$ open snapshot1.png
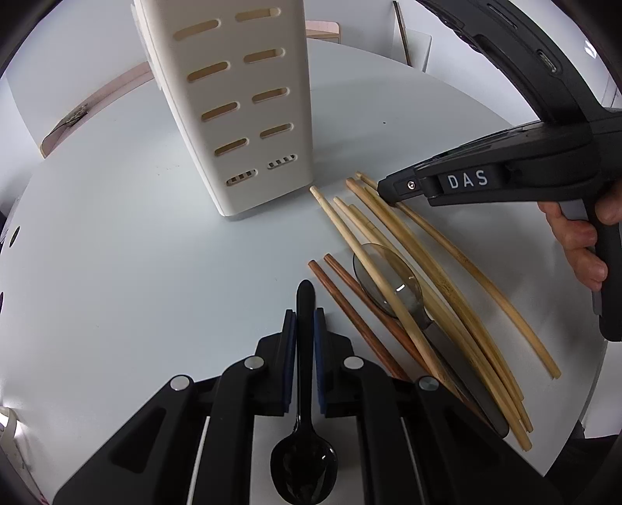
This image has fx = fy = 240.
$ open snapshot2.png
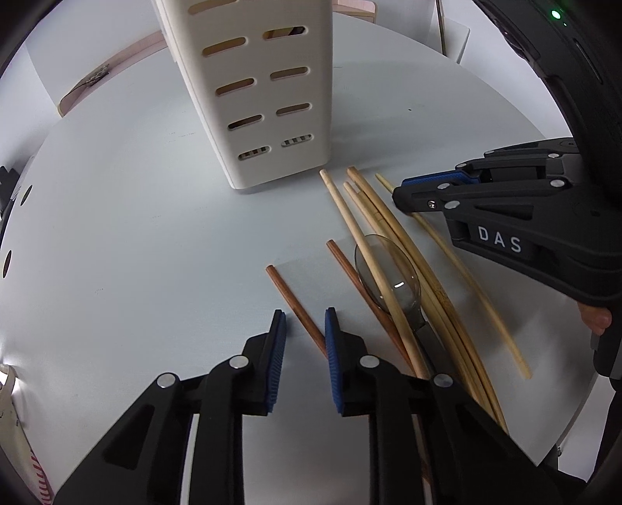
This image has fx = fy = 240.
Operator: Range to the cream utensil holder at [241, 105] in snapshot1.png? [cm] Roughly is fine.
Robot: approximately 10 centimetres
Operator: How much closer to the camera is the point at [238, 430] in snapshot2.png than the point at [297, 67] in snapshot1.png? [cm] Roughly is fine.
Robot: 4 centimetres
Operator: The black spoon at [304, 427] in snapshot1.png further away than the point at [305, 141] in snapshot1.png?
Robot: no
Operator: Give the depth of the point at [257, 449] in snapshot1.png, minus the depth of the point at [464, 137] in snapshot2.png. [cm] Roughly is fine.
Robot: -10 centimetres
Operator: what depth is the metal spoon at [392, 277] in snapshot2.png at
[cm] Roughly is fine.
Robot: approximately 12 centimetres
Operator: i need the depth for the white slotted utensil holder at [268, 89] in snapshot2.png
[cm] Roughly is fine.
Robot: approximately 9 centimetres
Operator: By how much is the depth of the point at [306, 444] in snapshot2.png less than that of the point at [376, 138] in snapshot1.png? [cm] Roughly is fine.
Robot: 11 centimetres
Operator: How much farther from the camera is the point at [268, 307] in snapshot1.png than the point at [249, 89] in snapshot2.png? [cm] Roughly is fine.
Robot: 4 centimetres
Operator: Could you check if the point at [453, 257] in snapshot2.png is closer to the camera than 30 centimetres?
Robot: yes
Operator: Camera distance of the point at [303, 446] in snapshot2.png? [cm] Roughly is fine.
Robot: approximately 10 centimetres
